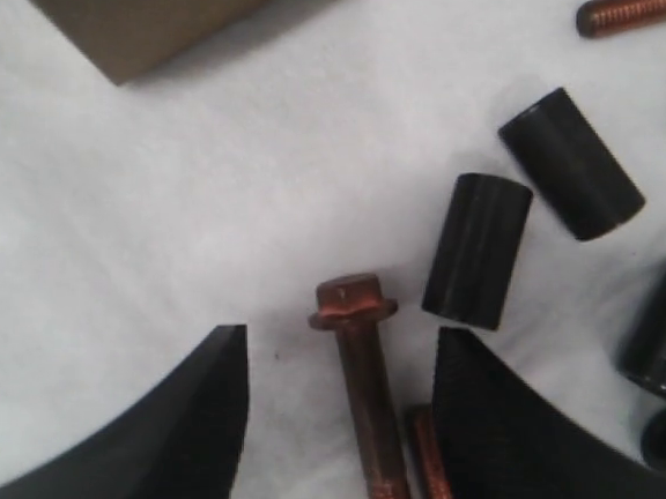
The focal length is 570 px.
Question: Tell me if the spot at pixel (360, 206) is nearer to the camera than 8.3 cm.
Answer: no

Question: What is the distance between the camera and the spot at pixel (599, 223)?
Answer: 12.7 cm

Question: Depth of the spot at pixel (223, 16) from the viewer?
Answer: 12.2 cm

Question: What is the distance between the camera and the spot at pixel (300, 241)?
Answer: 13.5 cm

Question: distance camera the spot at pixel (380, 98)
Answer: 13.6 cm

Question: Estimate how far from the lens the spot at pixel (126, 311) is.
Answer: 13.2 cm

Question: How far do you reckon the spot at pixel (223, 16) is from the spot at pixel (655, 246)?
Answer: 11.6 cm

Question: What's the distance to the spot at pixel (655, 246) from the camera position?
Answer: 14.1 cm

